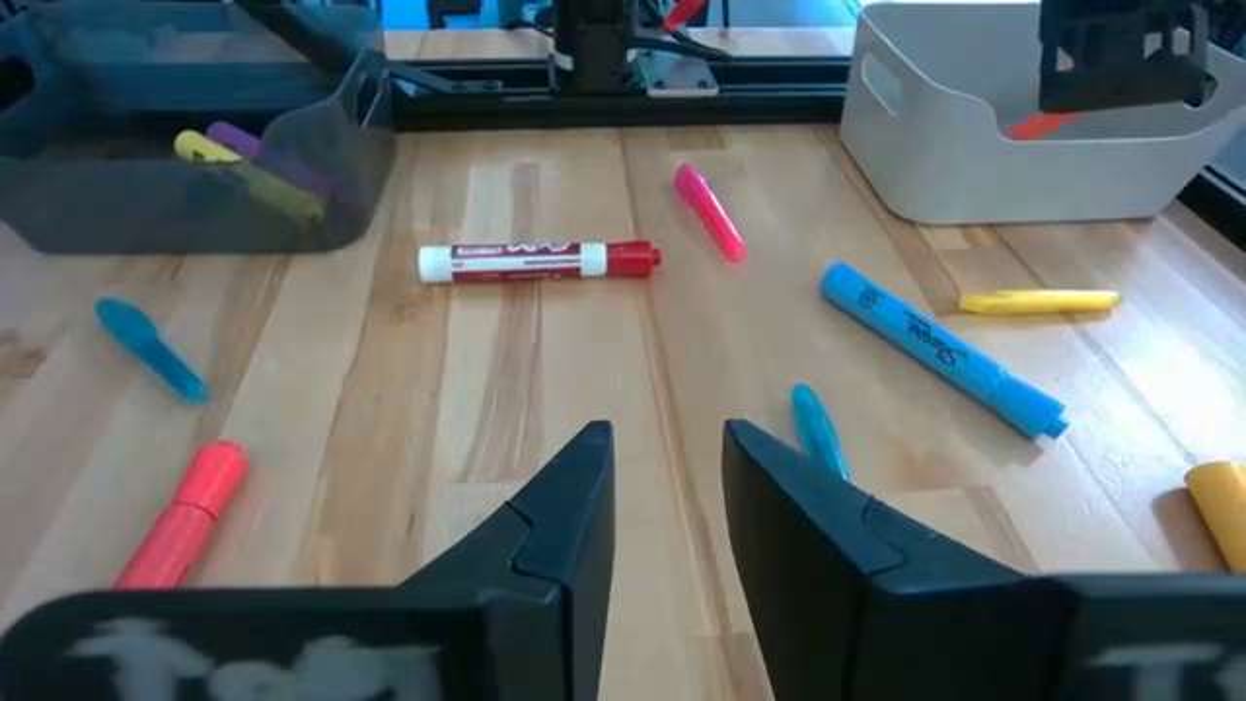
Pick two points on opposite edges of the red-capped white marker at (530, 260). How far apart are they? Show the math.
Real size: about 12.2 cm
Endpoints: (417, 264), (660, 257)
Apparent size = sqrt((660 - 417)^2 + (264 - 257)^2) = 243 px
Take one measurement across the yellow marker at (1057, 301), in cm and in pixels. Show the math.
Real size: about 8.3 cm
Endpoints: (960, 301), (1120, 301)
Apparent size = 1120 - 960 = 160 px
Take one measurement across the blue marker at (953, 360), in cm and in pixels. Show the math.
Real size: about 12.0 cm
Endpoints: (824, 276), (1062, 432)
Apparent size = sqrt((1062 - 824)^2 + (432 - 276)^2) = 285 px
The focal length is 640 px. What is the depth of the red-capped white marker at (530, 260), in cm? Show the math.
Depth = focal length * real size / apparent size = 640 * 12.2 / 243 = 32.1 cm
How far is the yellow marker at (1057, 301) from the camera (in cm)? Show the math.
Depth = focal length * real size / apparent size = 640 * 8.3 / 160 = 33.2 cm
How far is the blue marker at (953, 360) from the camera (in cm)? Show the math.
Depth = focal length * real size / apparent size = 640 * 12.0 / 285 = 26.9 cm
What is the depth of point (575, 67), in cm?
42.4
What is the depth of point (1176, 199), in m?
0.401
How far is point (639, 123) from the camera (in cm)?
44.5
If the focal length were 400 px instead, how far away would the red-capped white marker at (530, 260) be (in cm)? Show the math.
Depth = focal length * real size / apparent size = 400 * 12.2 / 243 = 20.1 cm
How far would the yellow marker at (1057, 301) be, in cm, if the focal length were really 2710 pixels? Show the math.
Depth = focal length * real size / apparent size = 2710 * 8.3 / 160 = 140.6 cm
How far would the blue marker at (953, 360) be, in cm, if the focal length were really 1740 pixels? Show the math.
Depth = focal length * real size / apparent size = 1740 * 12.0 / 285 = 73.3 cm
